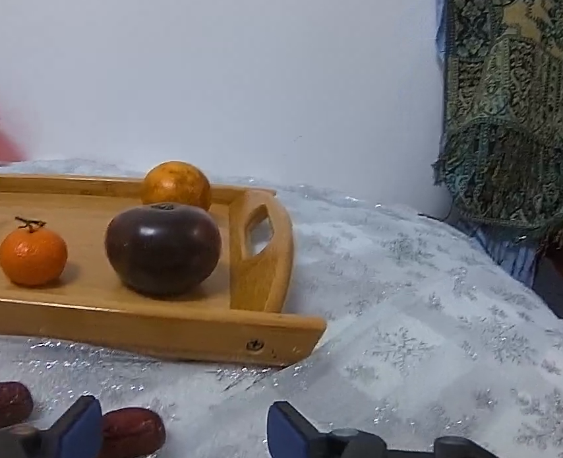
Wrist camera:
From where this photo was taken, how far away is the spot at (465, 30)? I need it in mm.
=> 707
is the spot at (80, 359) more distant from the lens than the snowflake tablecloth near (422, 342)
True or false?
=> False.
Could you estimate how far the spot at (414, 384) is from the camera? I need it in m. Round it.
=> 0.24
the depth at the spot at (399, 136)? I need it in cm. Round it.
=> 79
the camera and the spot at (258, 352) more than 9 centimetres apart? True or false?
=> True.
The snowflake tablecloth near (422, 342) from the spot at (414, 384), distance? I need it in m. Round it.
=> 0.05
